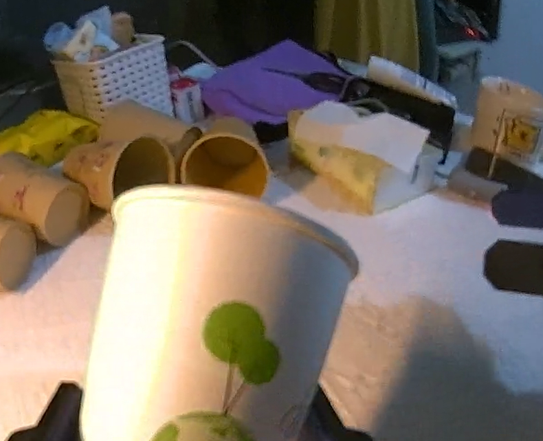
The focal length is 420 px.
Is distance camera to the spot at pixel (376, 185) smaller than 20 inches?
yes
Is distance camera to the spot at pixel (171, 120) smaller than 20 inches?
yes
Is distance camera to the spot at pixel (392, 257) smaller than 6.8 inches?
no
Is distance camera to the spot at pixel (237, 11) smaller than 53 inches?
yes
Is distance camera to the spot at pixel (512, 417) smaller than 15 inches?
yes
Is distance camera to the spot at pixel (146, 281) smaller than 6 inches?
yes
